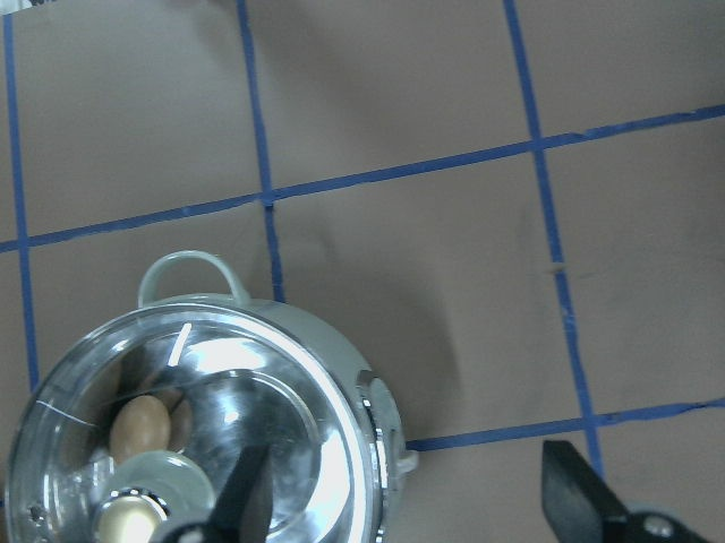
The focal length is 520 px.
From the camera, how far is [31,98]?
0.512m

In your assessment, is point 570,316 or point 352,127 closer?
point 570,316

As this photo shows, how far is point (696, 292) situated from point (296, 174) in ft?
1.161

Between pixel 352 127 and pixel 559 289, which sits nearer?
pixel 559 289

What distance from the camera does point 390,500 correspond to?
33.4 cm

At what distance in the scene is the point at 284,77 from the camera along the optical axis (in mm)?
484

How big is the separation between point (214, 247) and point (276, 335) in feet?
0.577

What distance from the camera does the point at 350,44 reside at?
1.573 ft

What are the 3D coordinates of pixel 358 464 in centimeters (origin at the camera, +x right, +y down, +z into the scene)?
(-0.7, 12.1, 32.2)

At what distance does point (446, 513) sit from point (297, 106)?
37.9cm

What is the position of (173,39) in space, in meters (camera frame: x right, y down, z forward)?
(-0.187, -0.220, 0.500)

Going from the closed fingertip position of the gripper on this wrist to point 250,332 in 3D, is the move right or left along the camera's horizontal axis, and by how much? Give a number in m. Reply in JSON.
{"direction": "left", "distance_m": 0.089}

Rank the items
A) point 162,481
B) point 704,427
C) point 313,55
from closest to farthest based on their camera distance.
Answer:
1. point 162,481
2. point 704,427
3. point 313,55

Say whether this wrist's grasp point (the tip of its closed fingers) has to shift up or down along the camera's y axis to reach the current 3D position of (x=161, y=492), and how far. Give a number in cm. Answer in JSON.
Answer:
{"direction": "down", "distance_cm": 6.0}

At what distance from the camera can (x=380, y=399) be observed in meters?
0.354

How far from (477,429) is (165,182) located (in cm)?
35.7

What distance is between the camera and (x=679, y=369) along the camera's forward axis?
0.425 meters

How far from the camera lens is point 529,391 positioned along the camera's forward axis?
17.20 inches

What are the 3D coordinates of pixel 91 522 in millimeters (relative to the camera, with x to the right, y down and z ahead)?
(-197, 180, 368)

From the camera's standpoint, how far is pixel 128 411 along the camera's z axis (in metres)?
0.399

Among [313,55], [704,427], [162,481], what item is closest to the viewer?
[162,481]

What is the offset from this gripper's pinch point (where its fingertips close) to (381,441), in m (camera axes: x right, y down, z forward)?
(-0.003, 0.050, 0.171)

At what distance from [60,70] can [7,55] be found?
6.2 cm

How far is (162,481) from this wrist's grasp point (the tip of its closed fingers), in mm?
182

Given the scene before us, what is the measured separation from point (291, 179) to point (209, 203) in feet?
0.263

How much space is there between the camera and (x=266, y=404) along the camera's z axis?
41.5 centimetres

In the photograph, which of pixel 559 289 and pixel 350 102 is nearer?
pixel 559 289
